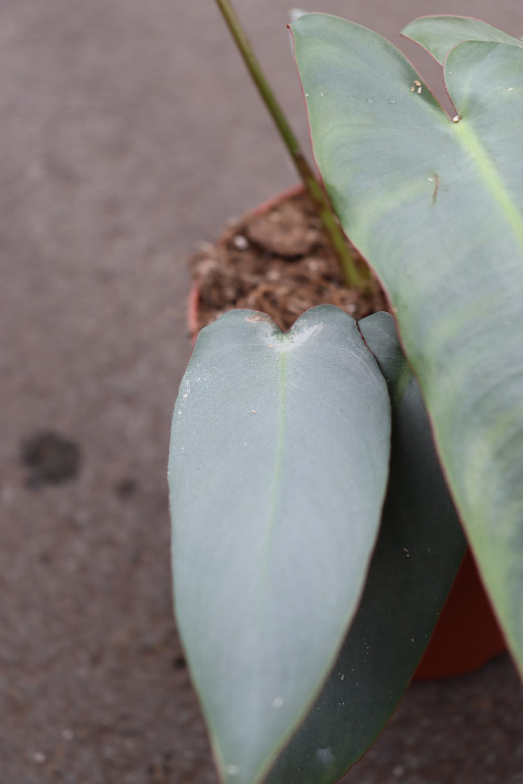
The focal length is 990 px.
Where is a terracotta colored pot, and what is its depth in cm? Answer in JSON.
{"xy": [466, 597], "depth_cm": 25.5}
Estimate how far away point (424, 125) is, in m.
0.202
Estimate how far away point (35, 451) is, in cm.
36.3
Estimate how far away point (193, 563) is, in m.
0.181
